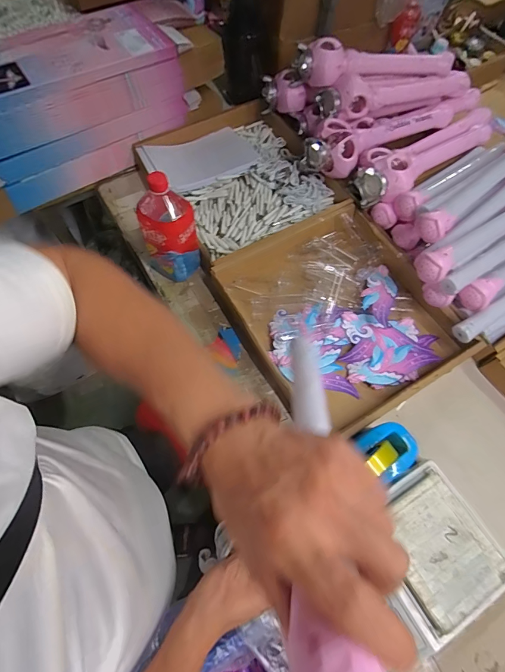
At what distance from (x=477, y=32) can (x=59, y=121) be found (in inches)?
48.94

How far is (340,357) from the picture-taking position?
65.1 centimetres

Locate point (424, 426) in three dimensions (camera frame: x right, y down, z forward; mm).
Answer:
(301, 158, 626)

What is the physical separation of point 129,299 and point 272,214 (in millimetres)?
582

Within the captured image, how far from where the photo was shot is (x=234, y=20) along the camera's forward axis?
0.83 metres

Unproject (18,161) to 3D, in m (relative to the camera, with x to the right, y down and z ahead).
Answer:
(-0.455, -0.340, 0.699)

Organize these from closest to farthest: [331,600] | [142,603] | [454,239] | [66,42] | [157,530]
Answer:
1. [331,600]
2. [142,603]
3. [157,530]
4. [454,239]
5. [66,42]

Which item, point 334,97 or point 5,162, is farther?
point 334,97

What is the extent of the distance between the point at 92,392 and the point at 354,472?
1346 millimetres

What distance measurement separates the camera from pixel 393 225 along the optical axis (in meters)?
0.73

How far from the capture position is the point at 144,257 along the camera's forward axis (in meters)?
0.76

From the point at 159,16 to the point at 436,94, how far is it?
0.65m

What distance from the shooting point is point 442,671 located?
0.48 metres

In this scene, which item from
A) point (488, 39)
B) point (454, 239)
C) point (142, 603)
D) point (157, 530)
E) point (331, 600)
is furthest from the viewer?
point (488, 39)

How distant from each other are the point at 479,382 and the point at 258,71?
2.868 feet

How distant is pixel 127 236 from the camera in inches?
30.35

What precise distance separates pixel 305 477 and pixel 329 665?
0.07 meters

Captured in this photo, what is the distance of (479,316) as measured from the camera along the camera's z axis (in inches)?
24.05

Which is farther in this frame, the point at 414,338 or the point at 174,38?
the point at 174,38

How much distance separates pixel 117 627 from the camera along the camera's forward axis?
0.28 meters

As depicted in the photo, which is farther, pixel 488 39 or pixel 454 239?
pixel 488 39

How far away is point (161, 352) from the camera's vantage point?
256mm

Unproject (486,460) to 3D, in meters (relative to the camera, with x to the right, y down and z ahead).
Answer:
(0.400, 0.213, 0.613)
